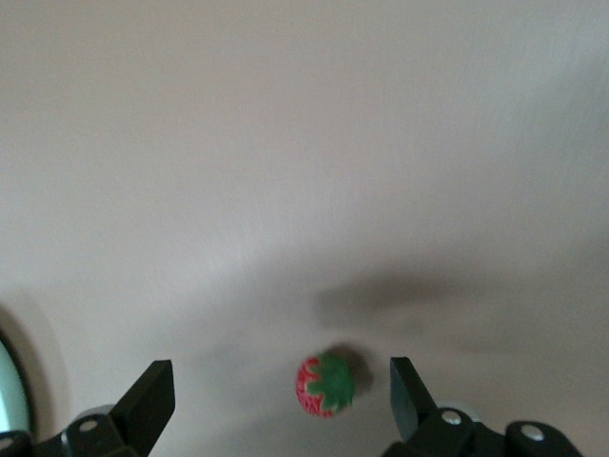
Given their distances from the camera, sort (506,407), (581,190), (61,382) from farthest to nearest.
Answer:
1. (61,382)
2. (506,407)
3. (581,190)

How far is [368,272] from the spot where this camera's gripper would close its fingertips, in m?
0.066

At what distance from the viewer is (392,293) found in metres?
0.192

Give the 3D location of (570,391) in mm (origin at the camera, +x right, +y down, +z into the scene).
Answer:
(119, 73, 165)

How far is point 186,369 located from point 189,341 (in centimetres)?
2.2

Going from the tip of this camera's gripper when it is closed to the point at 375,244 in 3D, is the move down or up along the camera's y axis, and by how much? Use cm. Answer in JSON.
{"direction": "up", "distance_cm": 5.2}

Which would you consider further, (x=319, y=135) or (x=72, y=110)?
(x=72, y=110)

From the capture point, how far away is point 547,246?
0.163 metres

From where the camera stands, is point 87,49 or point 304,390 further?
point 87,49

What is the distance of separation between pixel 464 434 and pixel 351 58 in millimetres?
169

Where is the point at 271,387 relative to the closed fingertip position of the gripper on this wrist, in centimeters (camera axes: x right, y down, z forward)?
(-1.1, 3.9, 6.5)

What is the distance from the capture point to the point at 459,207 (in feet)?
0.576

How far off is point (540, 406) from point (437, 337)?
0.054m

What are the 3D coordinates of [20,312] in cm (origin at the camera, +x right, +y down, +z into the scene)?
(-25.6, 7.4, 32.5)

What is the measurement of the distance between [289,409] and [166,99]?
21.0 centimetres

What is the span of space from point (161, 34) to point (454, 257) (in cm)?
22.0

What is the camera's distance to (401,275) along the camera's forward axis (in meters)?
0.189

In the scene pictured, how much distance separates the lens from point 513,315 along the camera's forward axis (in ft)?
0.561

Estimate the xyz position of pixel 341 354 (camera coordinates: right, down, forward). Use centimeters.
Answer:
(1.9, 7.0, 20.8)

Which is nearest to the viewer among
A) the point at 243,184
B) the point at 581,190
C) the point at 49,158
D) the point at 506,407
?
the point at 581,190

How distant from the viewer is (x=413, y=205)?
18.4 cm

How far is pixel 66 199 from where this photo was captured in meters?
0.285

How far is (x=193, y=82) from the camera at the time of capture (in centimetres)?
22.6

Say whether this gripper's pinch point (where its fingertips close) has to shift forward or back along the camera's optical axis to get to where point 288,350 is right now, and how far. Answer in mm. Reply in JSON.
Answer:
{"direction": "forward", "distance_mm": 57}

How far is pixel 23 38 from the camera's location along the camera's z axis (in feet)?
0.924

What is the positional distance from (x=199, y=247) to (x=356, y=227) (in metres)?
0.106
